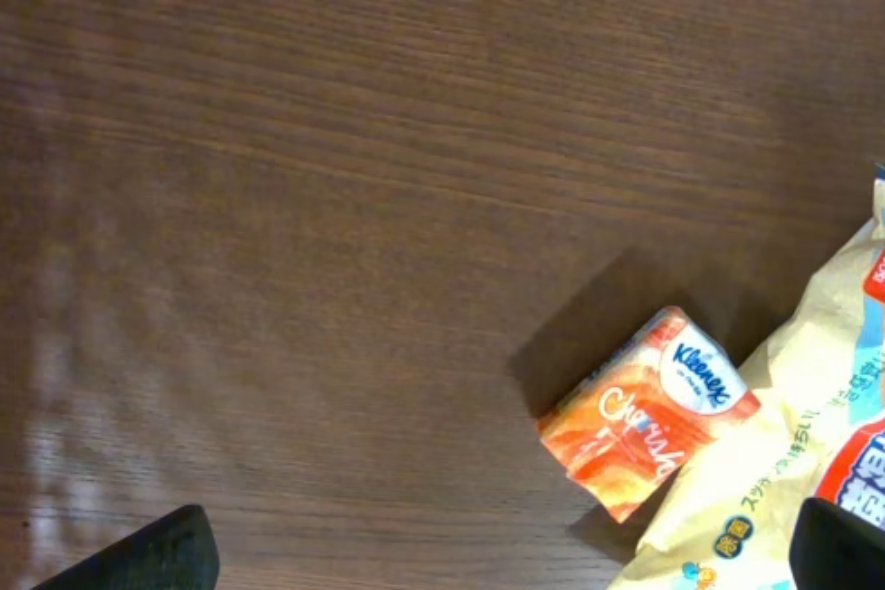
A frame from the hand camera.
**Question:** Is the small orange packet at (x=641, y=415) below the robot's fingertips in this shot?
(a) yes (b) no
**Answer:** (b) no

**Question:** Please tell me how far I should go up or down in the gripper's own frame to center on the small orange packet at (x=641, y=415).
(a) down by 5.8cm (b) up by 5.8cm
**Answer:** (a) down by 5.8cm

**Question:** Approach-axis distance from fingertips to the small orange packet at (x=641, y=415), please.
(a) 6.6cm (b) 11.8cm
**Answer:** (b) 11.8cm

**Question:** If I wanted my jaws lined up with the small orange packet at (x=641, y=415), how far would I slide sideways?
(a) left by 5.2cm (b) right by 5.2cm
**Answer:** (b) right by 5.2cm

